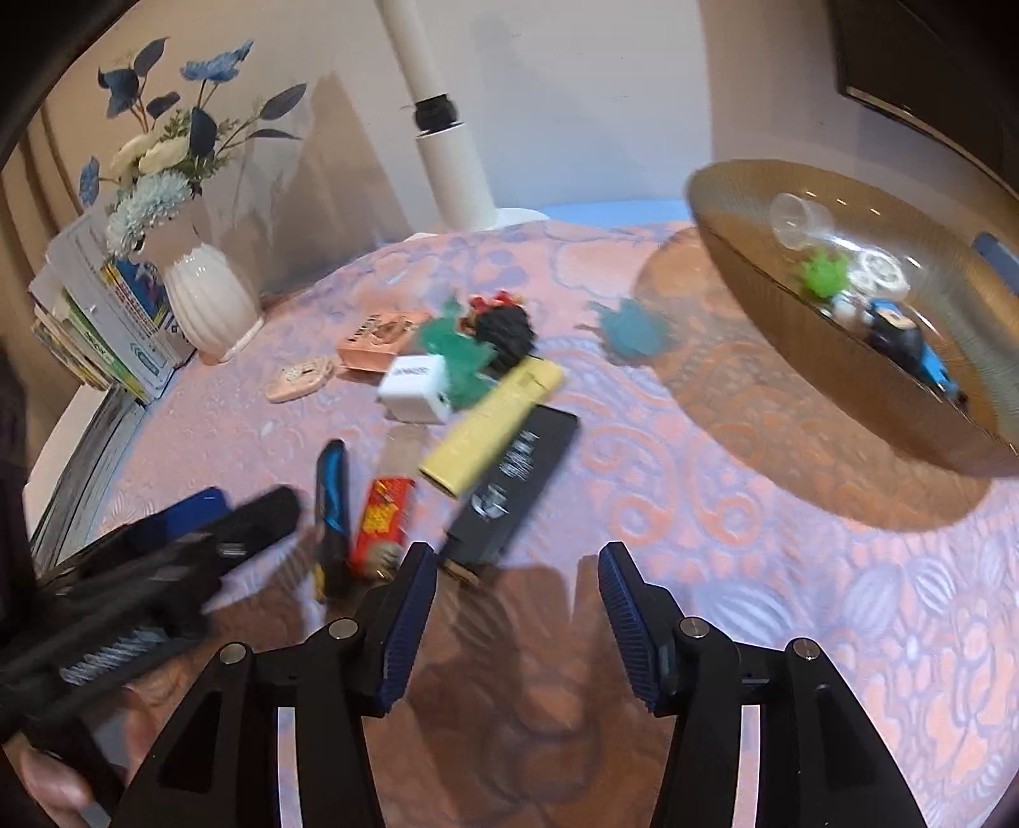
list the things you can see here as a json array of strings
["black gripper", "patterned tablecloth", "vase of flowers", "books or magazines", "white pole", "large brown bowl", "white cube", "yellow bar-shaped object", "black flat box with white writing", "red packet", "black and blue tool", "orange box", "green spiky thing", "teal spiky thing", "dark screen"]
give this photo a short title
gripper over a cluttered table
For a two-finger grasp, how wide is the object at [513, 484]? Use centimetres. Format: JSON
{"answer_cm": 2.4}
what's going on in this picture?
a black two-fingered gripper reaches over a patterned tablecloth scattered with small objects, with a vase of flowers and a big bowl of odds and ends nearby.
